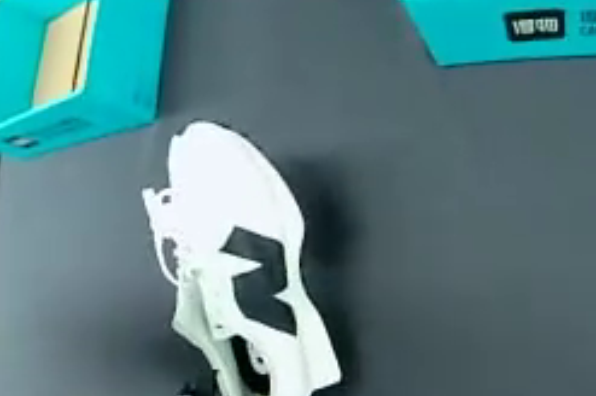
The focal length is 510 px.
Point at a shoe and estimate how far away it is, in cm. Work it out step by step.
Pixel: (225, 216)
Edges: (177, 292), (301, 262)
Size in the image = √((301 - 177)² + (292 - 262)²) = 128 px
Physical size ≈ 11.6 cm
Depth = focal length × physical size / size in the image = 510 × 11.6 / 128 = 46.2 cm
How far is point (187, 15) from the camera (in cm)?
68.2
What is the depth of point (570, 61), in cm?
43.3
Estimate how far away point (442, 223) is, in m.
0.49
